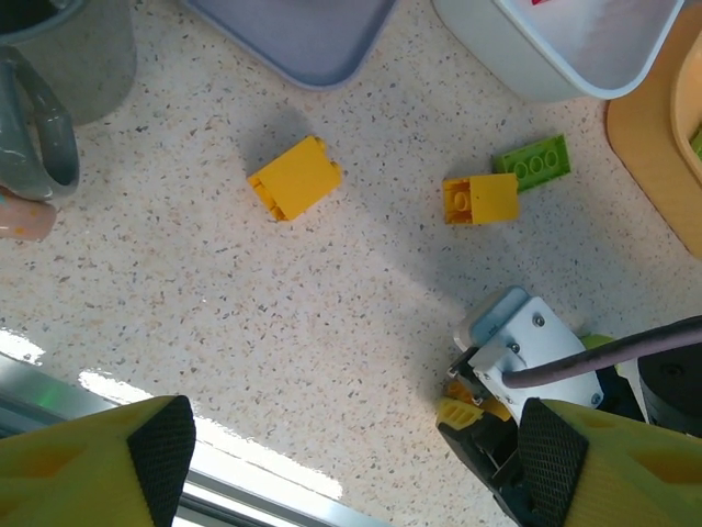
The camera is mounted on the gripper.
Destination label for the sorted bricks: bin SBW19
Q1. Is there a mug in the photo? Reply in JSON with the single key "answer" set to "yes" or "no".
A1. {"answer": "yes"}

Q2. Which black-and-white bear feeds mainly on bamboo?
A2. The giant panda feeds mainly on bamboo.

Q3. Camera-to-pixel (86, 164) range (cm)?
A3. 22.0 cm

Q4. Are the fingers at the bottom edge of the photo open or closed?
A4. Wide open

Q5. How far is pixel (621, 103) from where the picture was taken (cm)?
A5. 33.1 cm

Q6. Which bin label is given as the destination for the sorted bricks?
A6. The sorted bricks should go to bin SBW19.

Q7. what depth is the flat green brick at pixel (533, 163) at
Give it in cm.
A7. 32.2 cm

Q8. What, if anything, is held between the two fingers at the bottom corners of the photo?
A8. Nothing

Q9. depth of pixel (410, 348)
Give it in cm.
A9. 30.5 cm

